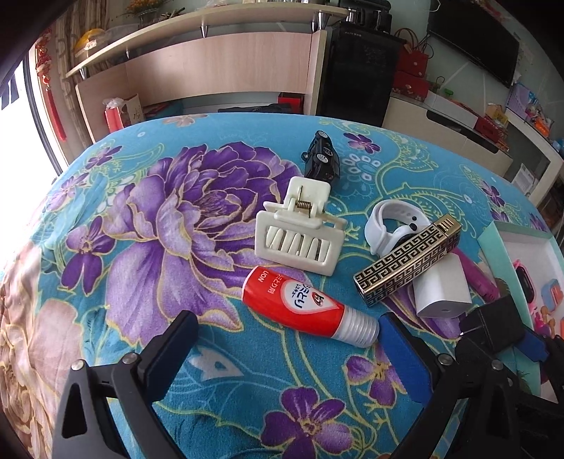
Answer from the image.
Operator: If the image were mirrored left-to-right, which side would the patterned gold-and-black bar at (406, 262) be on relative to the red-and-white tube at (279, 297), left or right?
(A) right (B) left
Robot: B
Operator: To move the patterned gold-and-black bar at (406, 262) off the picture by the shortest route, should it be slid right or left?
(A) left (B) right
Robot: B
